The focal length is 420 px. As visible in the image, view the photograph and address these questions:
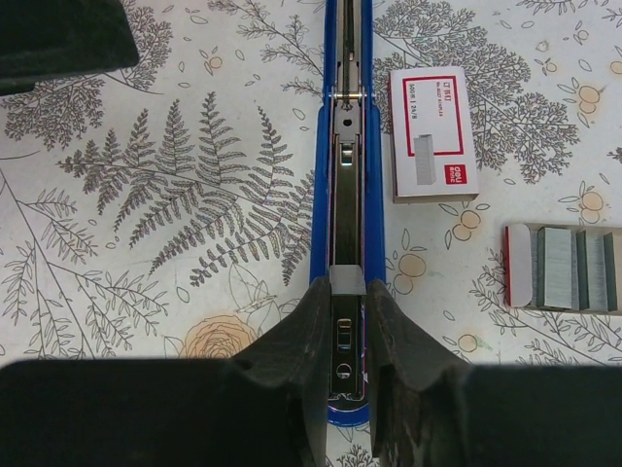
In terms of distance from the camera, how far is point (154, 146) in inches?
9.08

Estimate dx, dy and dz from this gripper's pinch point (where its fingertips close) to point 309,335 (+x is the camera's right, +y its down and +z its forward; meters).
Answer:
(-0.014, 0.003, -0.055)

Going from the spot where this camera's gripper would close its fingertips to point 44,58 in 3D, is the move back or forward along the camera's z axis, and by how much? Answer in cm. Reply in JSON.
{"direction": "back", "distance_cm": 7.5}

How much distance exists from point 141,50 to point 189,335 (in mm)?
164

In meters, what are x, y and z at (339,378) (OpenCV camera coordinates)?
(0.011, 0.054, 0.157)

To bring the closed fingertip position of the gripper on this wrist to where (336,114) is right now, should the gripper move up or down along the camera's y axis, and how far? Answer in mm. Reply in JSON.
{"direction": "up", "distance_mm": 74}

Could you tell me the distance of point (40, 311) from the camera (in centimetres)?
21.4

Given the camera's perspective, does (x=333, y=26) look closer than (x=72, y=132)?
Yes

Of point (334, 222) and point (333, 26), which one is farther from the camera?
point (333, 26)

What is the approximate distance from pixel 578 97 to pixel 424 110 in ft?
0.279

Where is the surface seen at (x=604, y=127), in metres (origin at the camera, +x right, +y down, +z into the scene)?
(0.151, -0.054, 0.201)

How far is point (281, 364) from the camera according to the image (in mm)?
77

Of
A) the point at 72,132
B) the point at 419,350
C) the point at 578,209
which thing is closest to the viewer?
the point at 419,350

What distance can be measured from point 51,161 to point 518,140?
0.245m

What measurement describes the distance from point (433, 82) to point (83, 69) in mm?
170

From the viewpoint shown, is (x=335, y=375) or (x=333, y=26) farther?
(x=333, y=26)

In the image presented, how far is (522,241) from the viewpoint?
0.180 meters

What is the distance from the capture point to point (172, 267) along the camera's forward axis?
0.692ft

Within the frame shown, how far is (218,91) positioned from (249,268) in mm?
100

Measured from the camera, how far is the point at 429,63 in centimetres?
22.4

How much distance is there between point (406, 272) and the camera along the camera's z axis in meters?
0.195

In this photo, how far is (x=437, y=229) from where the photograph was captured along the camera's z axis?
0.651 ft

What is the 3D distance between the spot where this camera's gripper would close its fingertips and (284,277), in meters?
0.060

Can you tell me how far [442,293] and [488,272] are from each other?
0.024 metres

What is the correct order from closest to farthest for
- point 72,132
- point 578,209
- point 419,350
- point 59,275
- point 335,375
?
point 419,350 → point 335,375 → point 578,209 → point 59,275 → point 72,132

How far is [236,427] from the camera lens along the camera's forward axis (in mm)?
39

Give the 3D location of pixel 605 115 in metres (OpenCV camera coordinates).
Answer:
(0.152, -0.061, 0.202)
